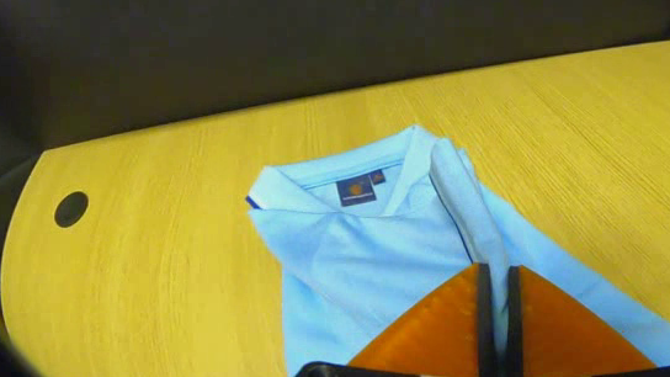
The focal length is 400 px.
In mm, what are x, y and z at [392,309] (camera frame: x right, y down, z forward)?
(25, 74, 205)

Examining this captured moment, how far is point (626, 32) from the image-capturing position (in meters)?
0.377

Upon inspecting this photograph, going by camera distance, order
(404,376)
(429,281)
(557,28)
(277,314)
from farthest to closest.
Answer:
(557,28)
(277,314)
(429,281)
(404,376)

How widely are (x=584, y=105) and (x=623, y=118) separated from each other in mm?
45

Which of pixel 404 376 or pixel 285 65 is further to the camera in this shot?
pixel 285 65

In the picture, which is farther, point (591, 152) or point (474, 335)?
point (591, 152)

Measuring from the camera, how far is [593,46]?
1.289 ft

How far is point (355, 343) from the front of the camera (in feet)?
0.672

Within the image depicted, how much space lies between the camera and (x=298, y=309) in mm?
235

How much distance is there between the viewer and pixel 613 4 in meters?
0.343

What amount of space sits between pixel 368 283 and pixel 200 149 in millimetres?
261

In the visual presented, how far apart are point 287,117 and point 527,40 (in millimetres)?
296

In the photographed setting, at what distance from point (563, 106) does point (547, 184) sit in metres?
0.126

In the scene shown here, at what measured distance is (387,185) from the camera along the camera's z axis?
31.2cm

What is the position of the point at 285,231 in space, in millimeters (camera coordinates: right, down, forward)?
(-36, 33, 269)

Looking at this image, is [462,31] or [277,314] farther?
[462,31]

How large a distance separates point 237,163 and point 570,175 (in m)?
0.299

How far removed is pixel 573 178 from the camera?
267 millimetres

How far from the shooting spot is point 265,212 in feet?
0.939

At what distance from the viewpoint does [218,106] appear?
0.431 m

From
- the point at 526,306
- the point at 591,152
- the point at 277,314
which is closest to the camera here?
the point at 526,306

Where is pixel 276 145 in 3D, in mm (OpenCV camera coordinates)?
(-59, -44, 386)

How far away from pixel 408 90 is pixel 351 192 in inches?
6.66
